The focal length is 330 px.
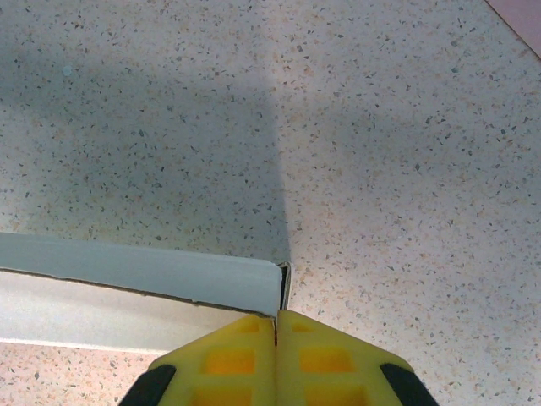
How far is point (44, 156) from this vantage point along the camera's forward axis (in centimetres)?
23.7

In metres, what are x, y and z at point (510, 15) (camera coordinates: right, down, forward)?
(0.152, -0.122, 0.209)

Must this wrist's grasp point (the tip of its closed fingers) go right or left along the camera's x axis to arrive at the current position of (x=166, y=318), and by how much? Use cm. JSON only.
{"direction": "left", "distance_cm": 3.1}

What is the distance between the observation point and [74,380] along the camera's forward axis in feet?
0.78

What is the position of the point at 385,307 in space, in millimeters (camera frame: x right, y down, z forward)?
(75, 67, 219)

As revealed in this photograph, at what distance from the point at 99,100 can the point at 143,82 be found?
35 millimetres

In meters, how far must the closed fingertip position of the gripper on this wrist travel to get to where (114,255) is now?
0.06

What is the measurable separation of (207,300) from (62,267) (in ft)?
0.15

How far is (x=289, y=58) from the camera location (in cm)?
22.3

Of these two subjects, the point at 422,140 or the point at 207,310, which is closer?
the point at 207,310

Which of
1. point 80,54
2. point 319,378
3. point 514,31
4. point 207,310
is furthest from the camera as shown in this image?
point 80,54

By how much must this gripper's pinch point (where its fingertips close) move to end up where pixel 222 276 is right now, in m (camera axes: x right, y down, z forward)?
(-0.016, -0.014, 0.005)

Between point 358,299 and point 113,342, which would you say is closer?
point 113,342

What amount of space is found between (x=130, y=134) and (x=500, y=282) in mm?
268

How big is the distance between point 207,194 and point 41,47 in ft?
0.53

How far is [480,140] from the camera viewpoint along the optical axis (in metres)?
0.21

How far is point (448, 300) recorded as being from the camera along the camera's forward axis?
0.707ft

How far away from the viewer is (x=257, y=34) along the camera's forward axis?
22.4cm

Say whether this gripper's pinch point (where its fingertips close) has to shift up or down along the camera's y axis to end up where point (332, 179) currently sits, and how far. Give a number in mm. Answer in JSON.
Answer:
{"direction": "up", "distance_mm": 52}

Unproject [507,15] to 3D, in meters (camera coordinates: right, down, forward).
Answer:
(0.151, -0.122, 0.209)

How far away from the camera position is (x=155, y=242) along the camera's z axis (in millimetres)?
231

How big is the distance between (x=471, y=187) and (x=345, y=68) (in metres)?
0.11

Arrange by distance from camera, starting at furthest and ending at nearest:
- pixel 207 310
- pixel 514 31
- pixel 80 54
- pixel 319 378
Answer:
pixel 80 54 > pixel 514 31 > pixel 207 310 > pixel 319 378

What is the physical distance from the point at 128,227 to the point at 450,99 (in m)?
0.23

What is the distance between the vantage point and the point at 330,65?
0.724ft

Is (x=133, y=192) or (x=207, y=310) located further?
(x=133, y=192)

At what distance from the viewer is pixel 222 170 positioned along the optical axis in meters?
0.23
